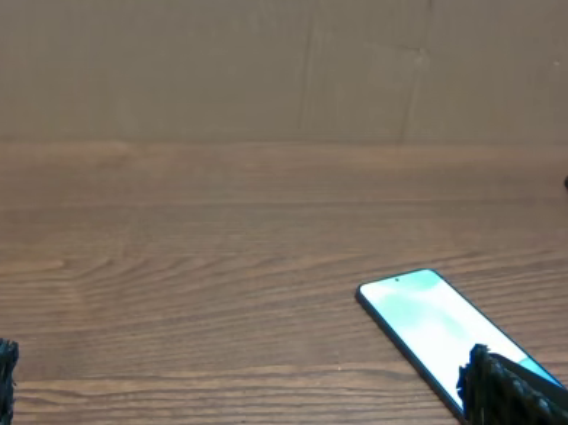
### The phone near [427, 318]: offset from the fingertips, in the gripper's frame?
13.1 cm right, 15.1 cm down and 20.0 cm forward.

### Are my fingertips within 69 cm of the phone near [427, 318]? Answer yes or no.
Yes.

